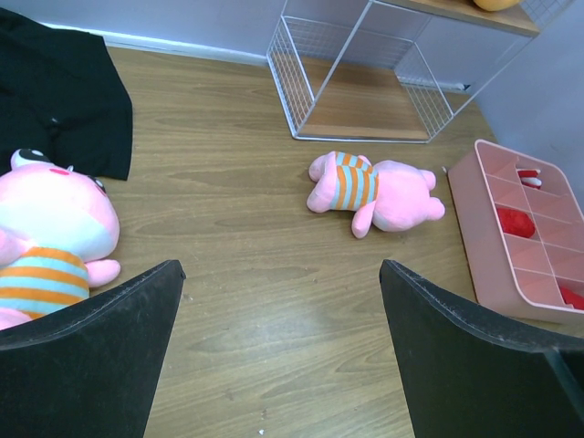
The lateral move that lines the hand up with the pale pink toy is 8 inches left.
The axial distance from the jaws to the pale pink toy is 5 inches.
